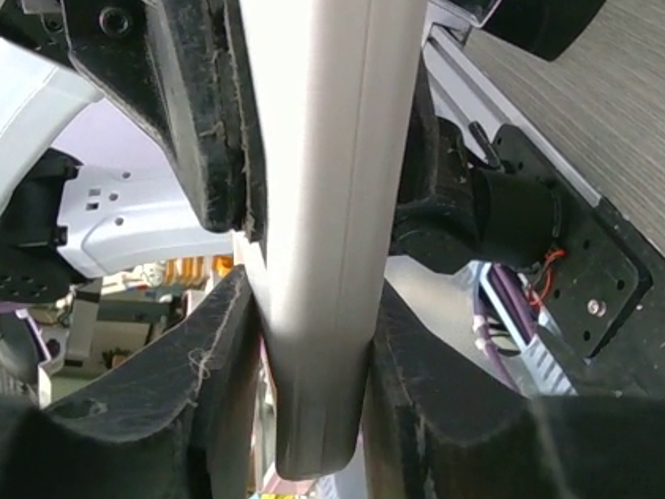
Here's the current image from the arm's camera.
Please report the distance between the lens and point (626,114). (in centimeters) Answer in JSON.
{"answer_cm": 42.5}

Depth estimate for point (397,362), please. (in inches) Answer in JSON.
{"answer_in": 3.7}

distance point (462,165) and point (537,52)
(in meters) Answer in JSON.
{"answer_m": 0.142}

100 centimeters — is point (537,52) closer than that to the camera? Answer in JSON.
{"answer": true}

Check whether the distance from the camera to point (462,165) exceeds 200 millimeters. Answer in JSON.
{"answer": true}

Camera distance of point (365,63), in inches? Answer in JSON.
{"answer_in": 2.8}

